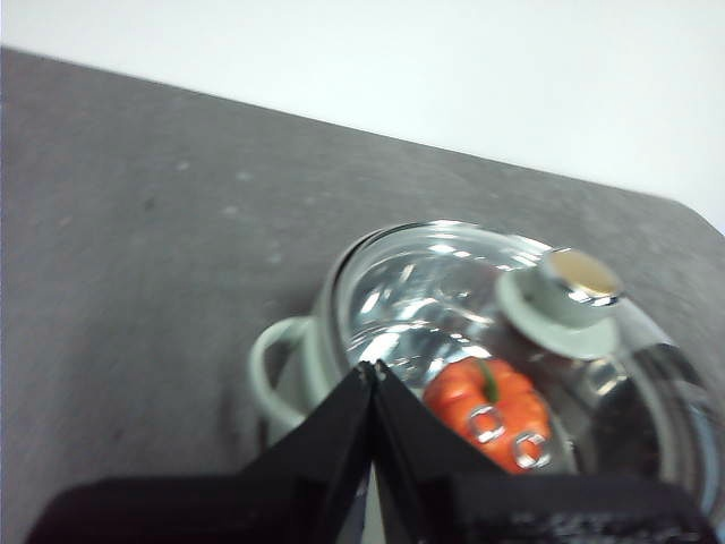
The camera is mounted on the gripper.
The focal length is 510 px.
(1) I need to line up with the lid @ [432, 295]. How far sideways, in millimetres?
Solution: Roughly 48 millimetres right for the lid @ [432, 295].
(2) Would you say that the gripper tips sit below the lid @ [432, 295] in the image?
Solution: Yes.
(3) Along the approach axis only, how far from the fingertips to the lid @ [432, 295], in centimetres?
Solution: Roughly 25.3 centimetres ahead of the tips.
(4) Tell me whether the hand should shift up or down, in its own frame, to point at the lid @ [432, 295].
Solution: Shift down.
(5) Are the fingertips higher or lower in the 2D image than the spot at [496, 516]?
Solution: In the 2D image, the fingertips appear higher than the spot at [496, 516].
